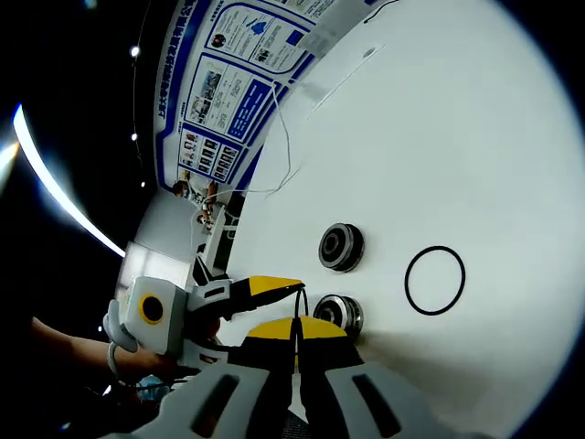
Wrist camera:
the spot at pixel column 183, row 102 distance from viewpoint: 1933 millimetres
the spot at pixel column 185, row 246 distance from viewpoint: 3745 millimetres
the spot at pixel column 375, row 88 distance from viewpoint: 223 millimetres
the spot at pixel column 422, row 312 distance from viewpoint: 93 millimetres
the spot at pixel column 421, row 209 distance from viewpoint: 120 millimetres
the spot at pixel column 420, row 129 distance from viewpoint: 137 millimetres
